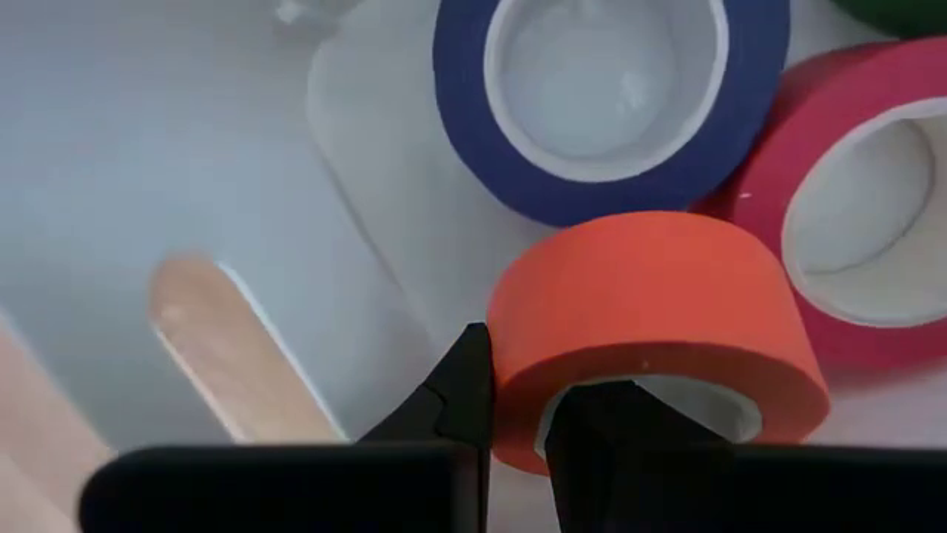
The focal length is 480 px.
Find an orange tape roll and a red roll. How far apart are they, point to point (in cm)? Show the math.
Orange tape roll: at (645, 298), depth ≈ 6.9 cm
Red roll: at (836, 191), depth ≈ 10.1 cm
Gap across the image ≈ 5.7 cm
Depth gap = 10.1 − 6.9 = 3.2 cm
Distance = √(gap across the image² + depth gap²) = √(5.7² + 3.2²) = 6.5 cm
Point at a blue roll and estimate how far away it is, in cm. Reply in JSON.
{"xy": [560, 200], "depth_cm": 9.3}
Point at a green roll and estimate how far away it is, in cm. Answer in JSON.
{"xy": [912, 24], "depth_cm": 9.2}
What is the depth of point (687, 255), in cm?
7.2
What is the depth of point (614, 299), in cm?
7.0
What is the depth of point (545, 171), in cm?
9.1
